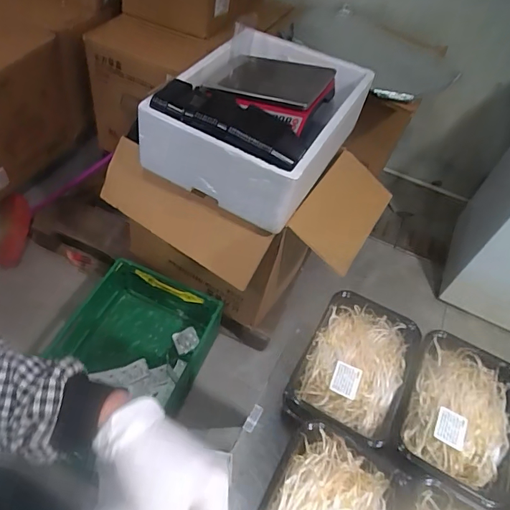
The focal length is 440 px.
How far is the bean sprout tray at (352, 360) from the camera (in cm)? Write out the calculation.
Endpoints: (349, 290), (303, 423)
Physical size ≈ 17.6 cm
Apparent size = √((349 − 303)² + (423 − 290)²) = 141 px
Depth = focal length × physical size / apparent size = 440 × 17.6 / 141 = 54.9 cm
